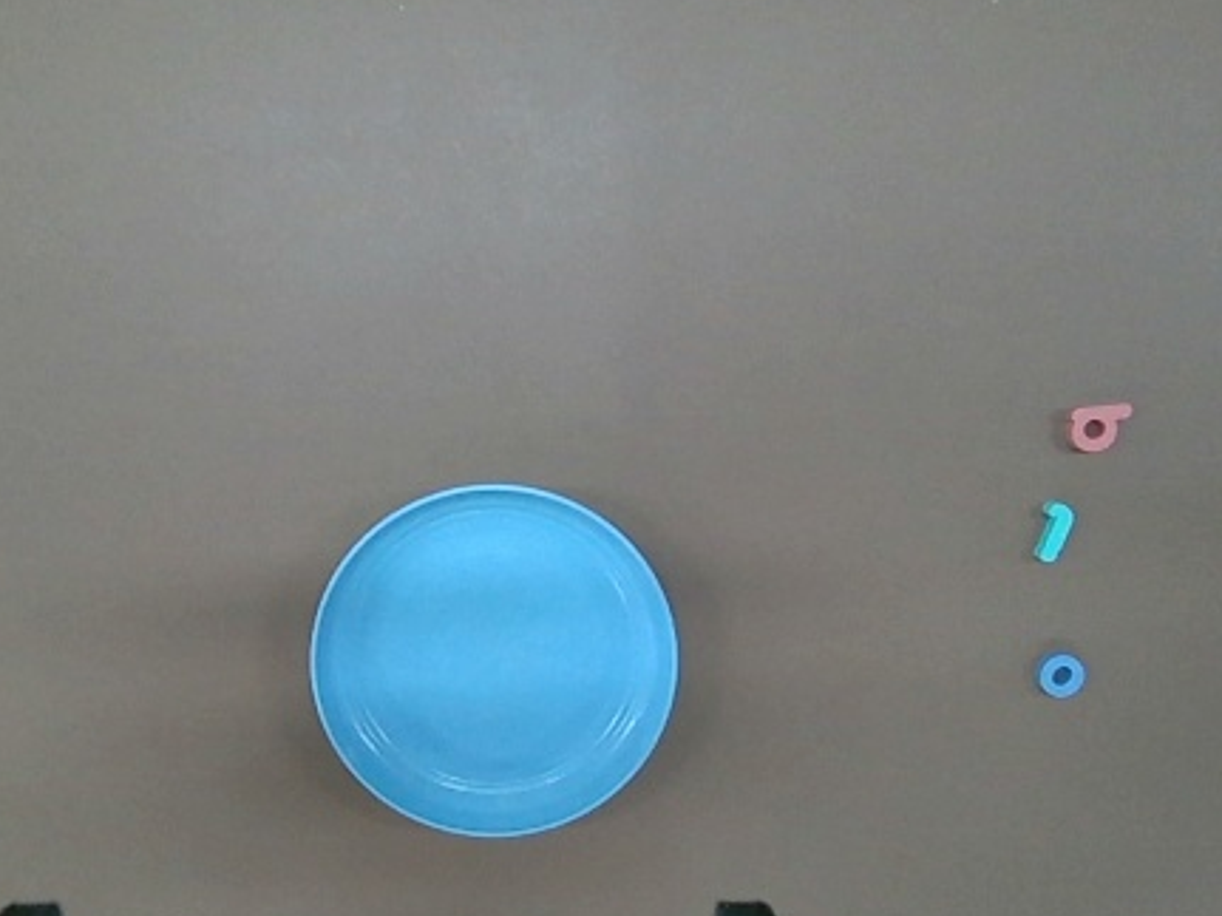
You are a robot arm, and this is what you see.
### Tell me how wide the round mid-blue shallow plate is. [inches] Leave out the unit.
7.7

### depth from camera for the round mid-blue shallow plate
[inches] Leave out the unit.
24.1

